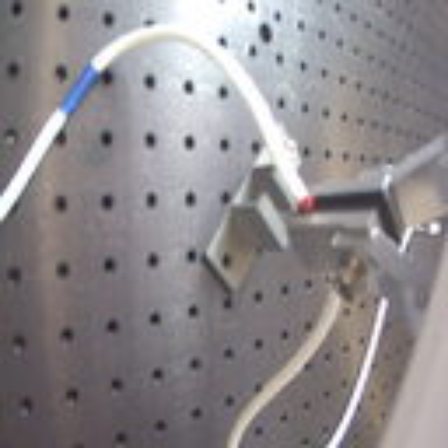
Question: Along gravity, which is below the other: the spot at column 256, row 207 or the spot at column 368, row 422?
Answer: The spot at column 368, row 422 is lower.

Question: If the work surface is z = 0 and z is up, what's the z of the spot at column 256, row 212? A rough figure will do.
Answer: It's 24 millimetres up.

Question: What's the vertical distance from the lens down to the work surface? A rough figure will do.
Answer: The camera is at 183 millimetres.

